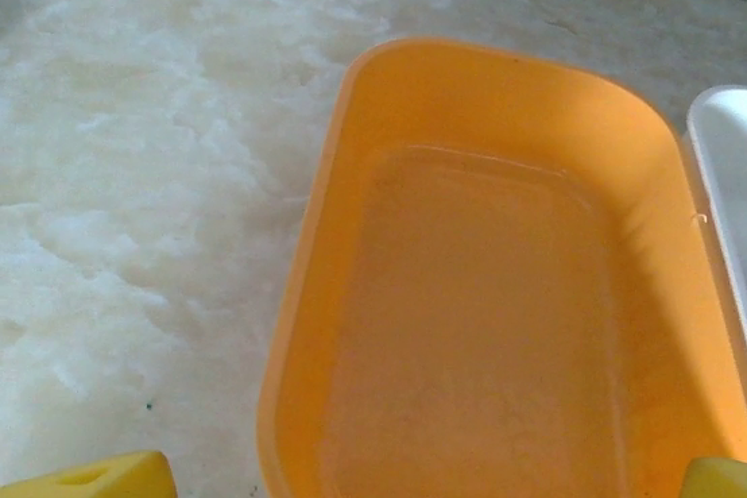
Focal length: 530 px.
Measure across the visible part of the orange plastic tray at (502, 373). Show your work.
Physical size ≈ 15.8 cm
Opposite edges: (288, 289), (743, 391)
Apparent size = √((743 - 288)² + (391 - 289)²) = 466 px
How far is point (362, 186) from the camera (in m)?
0.282
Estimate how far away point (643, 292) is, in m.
0.243
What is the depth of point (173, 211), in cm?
25.9
